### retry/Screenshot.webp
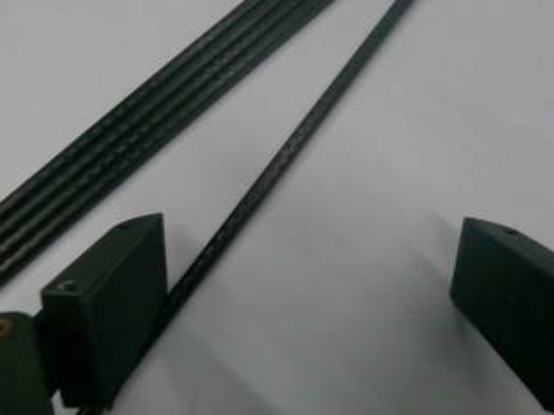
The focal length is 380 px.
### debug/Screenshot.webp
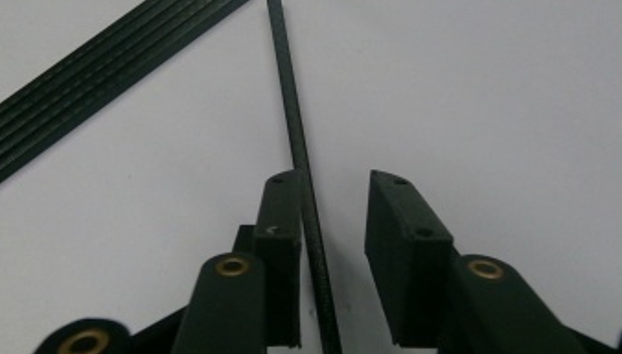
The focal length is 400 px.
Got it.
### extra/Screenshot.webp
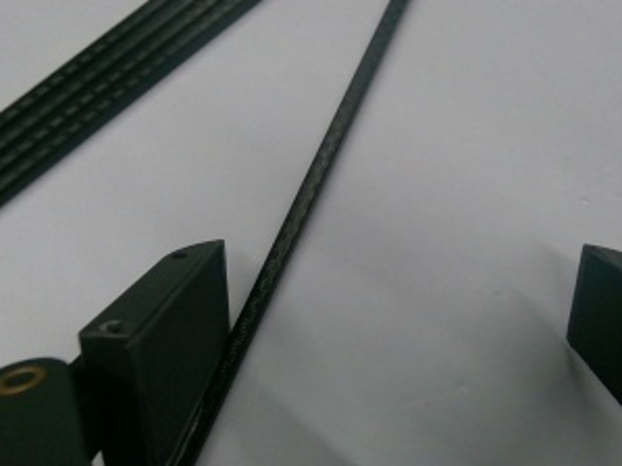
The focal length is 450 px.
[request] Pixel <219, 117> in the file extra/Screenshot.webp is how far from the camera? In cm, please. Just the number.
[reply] 13.1
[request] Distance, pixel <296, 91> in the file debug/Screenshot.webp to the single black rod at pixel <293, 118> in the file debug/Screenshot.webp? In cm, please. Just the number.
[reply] 1.4
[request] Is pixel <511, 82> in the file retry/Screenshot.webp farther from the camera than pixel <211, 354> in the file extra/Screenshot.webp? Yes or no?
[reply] Yes.
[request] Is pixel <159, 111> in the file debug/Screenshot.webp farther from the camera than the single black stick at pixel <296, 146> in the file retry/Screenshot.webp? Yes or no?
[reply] Yes.
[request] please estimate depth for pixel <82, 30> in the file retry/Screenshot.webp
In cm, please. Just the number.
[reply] 14.2
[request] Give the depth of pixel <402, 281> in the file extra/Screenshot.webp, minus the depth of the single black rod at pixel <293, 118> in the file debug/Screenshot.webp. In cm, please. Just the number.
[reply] -3.6
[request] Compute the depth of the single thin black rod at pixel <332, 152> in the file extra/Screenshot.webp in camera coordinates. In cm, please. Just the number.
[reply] 12.4
